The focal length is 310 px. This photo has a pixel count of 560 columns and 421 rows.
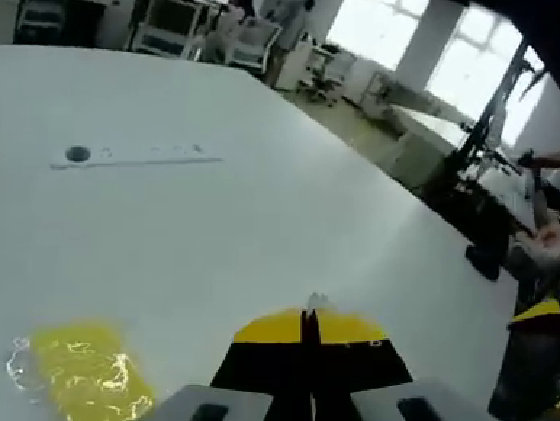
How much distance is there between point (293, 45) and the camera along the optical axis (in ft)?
10.825

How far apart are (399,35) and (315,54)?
5.098 feet

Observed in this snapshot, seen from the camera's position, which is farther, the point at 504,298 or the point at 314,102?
the point at 314,102

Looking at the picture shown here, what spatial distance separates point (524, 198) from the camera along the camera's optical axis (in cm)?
86.7

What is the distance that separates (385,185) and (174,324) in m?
0.603

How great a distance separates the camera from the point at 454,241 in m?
0.612

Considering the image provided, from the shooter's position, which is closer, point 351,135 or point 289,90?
point 351,135

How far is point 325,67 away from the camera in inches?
166.63

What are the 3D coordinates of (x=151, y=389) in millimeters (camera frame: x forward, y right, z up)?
(174, -91, -127)

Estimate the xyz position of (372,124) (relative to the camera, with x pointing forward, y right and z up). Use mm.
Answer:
(4512, 1439, 1336)

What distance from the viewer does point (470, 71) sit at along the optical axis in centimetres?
362.4

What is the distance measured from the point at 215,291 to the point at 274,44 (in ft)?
11.458

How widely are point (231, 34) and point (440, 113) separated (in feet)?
10.933

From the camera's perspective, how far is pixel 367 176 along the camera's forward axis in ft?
2.374

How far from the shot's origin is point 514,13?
17.14 inches

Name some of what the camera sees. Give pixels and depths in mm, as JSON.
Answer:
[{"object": "white tabletop", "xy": [129, 238], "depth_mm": 318}, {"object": "pale strip", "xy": [129, 156], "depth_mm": 428}]

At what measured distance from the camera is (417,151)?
2738 millimetres

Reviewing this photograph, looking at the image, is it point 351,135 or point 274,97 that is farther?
point 351,135
